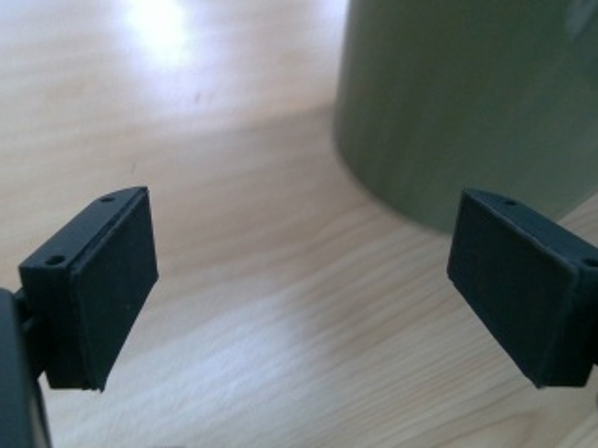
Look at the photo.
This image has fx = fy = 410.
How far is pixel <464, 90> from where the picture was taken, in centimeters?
17.1 cm
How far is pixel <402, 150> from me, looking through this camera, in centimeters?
21.2 cm
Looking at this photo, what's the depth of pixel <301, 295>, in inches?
8.0 in
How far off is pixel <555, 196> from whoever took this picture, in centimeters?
20.7 cm
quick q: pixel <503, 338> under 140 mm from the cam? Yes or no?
Yes
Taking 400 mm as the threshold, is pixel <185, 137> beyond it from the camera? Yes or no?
No
